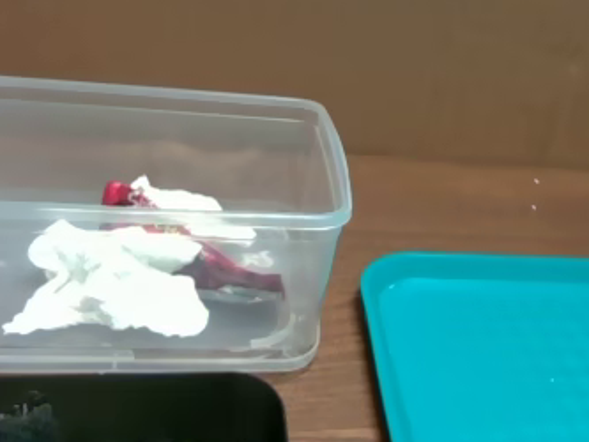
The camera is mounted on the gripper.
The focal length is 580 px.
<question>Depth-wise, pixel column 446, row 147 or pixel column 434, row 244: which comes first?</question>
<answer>pixel column 434, row 244</answer>
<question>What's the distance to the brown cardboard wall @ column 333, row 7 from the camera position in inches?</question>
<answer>21.5</answer>
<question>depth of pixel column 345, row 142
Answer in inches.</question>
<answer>24.4</answer>
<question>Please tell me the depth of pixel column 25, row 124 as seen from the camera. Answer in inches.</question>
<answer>16.7</answer>
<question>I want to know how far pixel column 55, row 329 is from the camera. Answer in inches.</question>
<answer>12.5</answer>
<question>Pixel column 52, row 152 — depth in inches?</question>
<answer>17.2</answer>
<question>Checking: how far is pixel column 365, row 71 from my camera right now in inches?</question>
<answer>22.8</answer>
